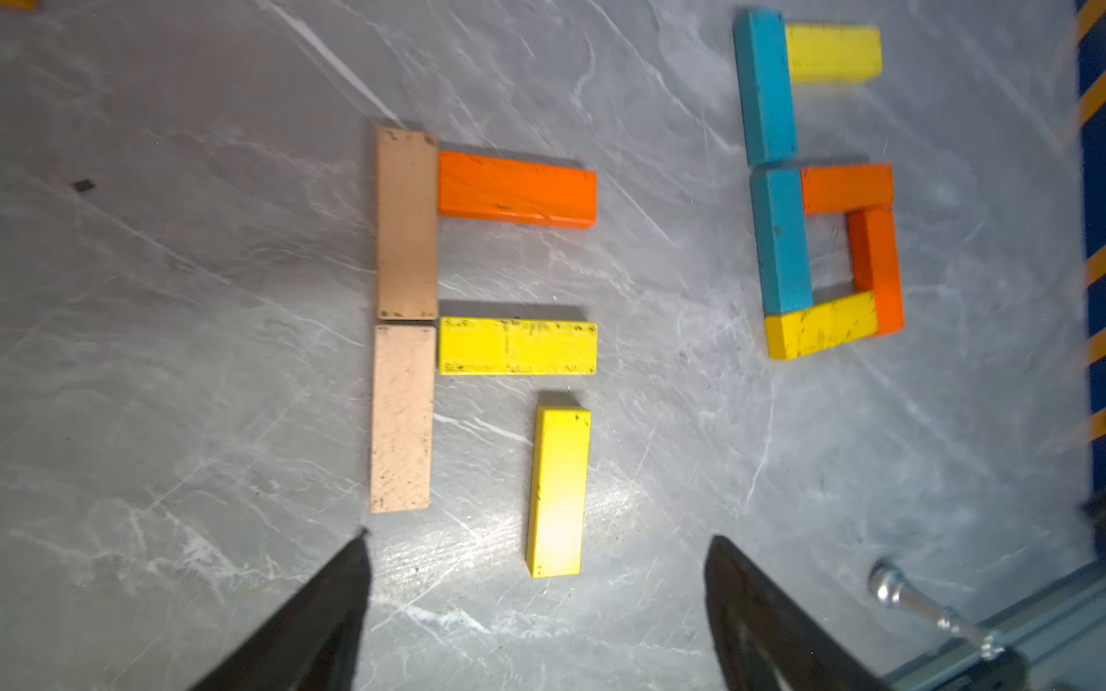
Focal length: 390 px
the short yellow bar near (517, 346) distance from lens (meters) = 0.211
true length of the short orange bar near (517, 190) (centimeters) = 8.7
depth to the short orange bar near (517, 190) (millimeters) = 209
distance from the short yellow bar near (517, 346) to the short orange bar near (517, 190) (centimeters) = 7.9
